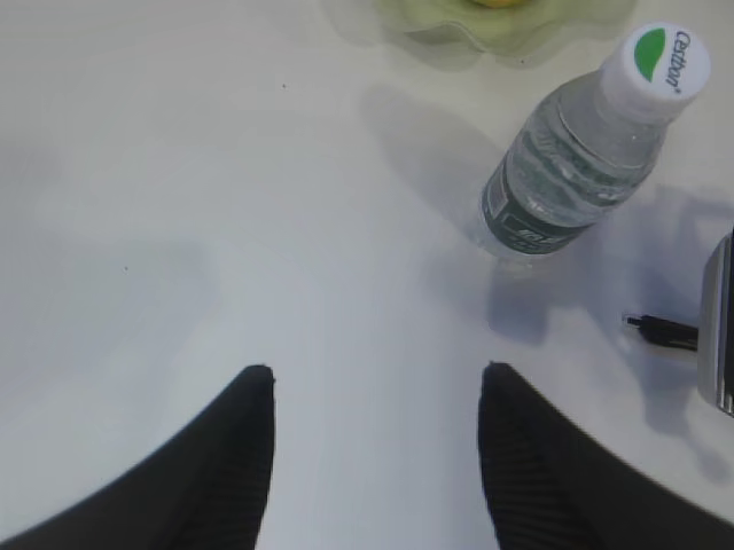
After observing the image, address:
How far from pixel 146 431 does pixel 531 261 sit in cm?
24.7

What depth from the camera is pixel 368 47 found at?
0.387 metres

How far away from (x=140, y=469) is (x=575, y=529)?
0.058 m

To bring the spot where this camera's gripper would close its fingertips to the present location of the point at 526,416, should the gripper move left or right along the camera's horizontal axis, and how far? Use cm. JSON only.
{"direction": "right", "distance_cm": 2.4}

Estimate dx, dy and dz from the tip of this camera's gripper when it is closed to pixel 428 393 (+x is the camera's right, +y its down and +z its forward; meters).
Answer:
(0.033, 0.048, 0.207)

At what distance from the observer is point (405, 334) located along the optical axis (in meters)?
0.336

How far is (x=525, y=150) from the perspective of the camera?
0.852 feet

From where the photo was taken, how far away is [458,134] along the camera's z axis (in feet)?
1.225

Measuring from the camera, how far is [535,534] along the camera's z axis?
8.7cm

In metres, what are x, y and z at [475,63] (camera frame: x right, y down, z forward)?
(0.074, -0.133, 0.388)

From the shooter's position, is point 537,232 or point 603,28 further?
point 603,28

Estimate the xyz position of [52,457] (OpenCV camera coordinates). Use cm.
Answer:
(-17.2, 10.9, 31.0)

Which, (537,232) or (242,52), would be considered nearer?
(537,232)

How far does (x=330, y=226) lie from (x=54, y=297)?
0.167m

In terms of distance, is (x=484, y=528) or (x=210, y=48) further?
(x=210, y=48)

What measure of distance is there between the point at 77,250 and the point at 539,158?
26.8 centimetres

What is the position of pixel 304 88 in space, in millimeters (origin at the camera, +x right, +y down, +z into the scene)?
(-42, -112, 376)

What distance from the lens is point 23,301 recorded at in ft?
1.086

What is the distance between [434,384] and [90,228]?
22.7 centimetres

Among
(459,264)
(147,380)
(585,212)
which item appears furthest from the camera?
(459,264)

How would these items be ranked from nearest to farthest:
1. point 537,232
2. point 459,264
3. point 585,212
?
point 585,212
point 537,232
point 459,264

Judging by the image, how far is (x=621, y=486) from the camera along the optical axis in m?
0.074

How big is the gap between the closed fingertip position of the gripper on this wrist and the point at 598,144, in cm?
15.5

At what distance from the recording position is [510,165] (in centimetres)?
27.6

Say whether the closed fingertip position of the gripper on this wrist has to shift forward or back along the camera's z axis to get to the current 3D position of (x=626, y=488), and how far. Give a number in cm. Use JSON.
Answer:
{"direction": "back", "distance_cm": 4.7}

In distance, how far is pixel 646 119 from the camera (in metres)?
0.200

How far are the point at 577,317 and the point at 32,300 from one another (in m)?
0.323
